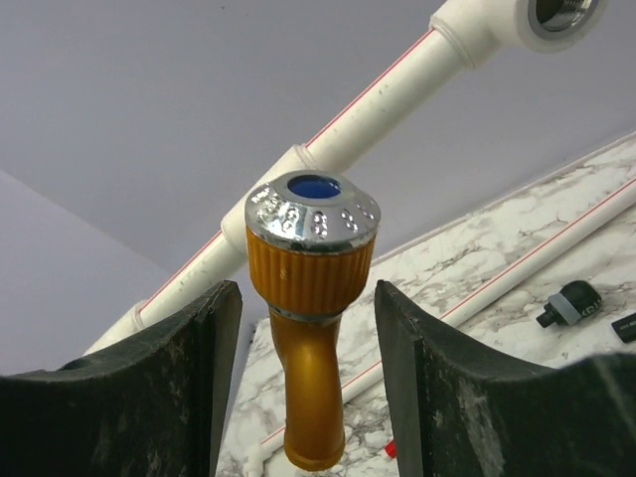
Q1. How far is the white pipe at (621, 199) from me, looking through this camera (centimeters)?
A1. approx. 48.3cm

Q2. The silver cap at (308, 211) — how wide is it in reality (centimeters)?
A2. approx. 3.9cm

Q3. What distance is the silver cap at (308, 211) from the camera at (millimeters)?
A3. approx. 107mm

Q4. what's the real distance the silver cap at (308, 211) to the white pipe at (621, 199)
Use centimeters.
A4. approx. 53.7cm

